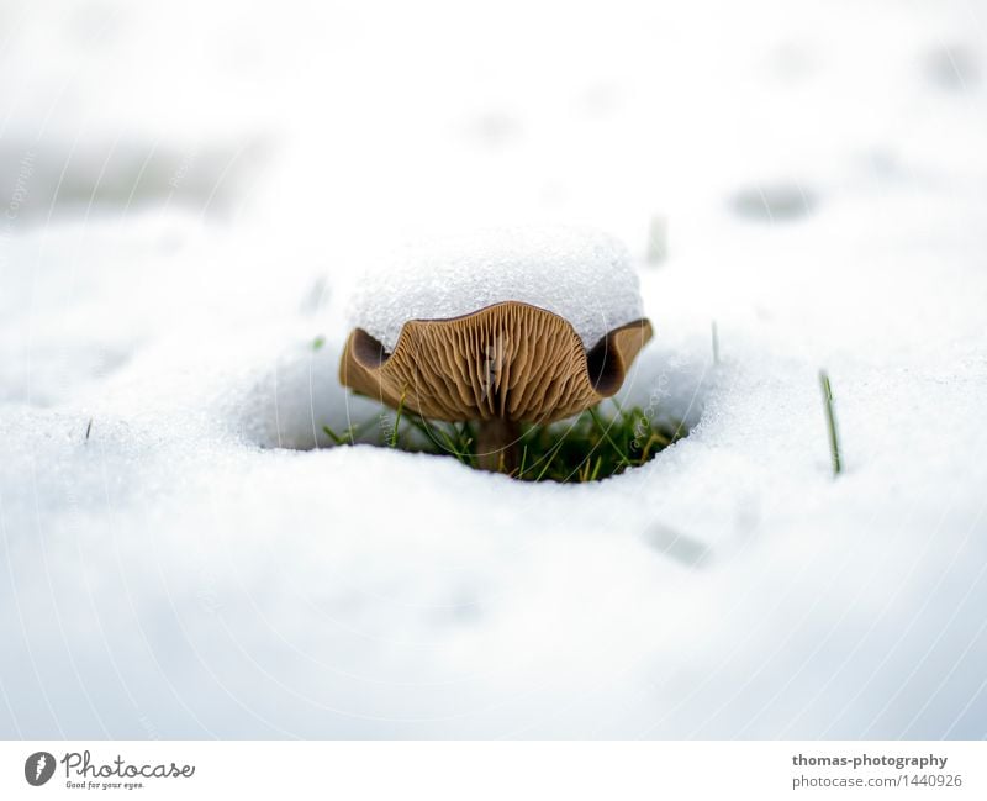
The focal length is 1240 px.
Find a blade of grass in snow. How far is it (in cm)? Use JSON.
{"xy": [830, 423], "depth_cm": 20.1}
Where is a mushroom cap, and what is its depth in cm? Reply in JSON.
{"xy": [492, 364], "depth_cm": 21.1}
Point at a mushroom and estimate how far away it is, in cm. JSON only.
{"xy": [502, 338], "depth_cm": 20.5}
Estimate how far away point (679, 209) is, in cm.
27.3
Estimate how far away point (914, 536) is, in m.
0.188
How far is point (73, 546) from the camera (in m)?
0.195
